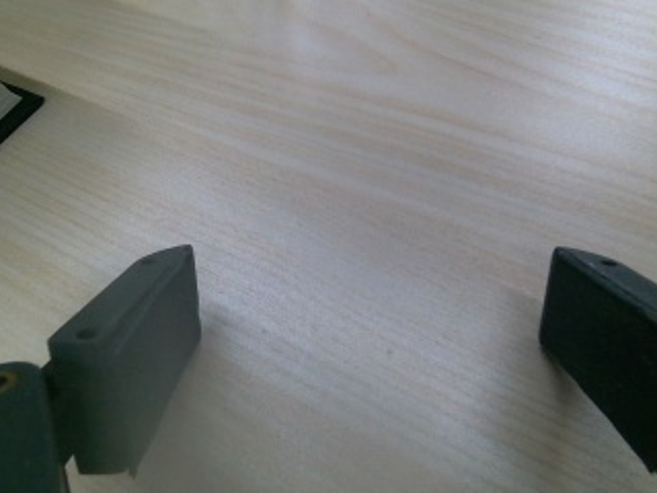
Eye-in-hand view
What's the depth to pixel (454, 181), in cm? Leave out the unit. 12.4
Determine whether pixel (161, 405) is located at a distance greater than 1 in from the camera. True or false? True.
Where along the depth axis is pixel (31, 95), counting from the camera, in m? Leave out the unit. 0.140
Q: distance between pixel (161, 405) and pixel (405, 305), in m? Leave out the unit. 0.058
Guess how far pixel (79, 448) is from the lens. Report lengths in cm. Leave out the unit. 6.2
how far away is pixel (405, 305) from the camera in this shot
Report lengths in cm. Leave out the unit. 10.7
